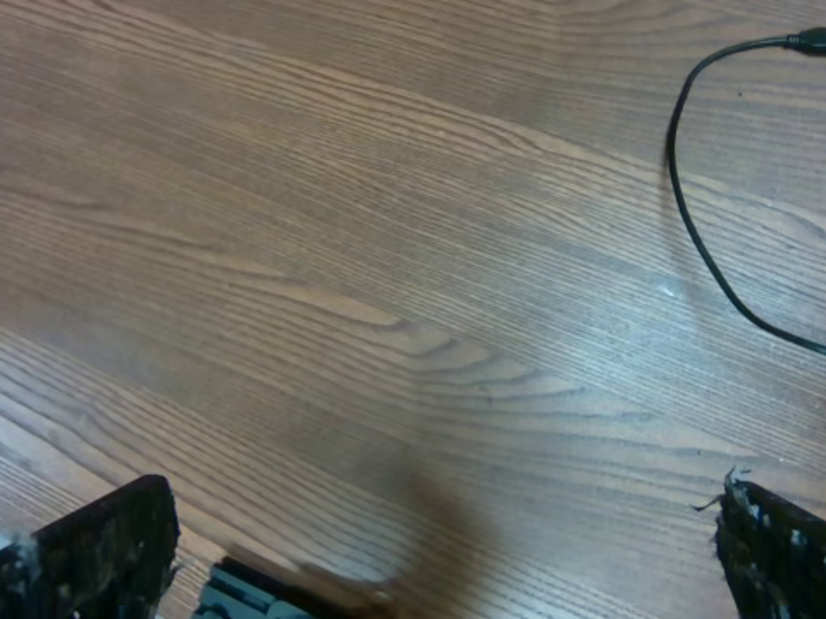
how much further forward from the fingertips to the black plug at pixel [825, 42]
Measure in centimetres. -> 34.8 cm
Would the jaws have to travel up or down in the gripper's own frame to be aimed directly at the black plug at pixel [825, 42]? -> up
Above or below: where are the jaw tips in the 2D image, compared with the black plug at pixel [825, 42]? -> below
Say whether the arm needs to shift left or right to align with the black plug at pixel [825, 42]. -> right
